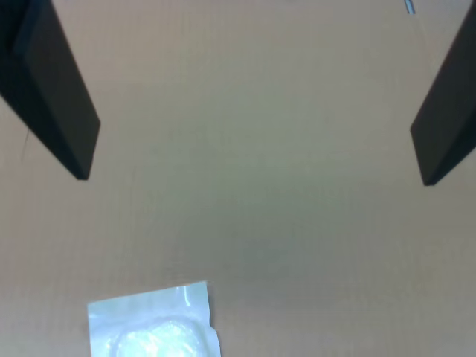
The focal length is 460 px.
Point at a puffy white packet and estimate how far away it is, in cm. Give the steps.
Pixel: (161, 323)
Edges: (89, 327), (209, 319)
Apparent size = √((209 − 89)² + (327 − 319)²) = 120 px
True size ≈ 6.9 cm
Distance from the camera = focal length × true size / apparent size = 460 × 6.9 / 120 = 26.4 cm
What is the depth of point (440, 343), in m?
0.282
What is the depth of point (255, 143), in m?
0.347
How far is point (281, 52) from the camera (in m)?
0.397
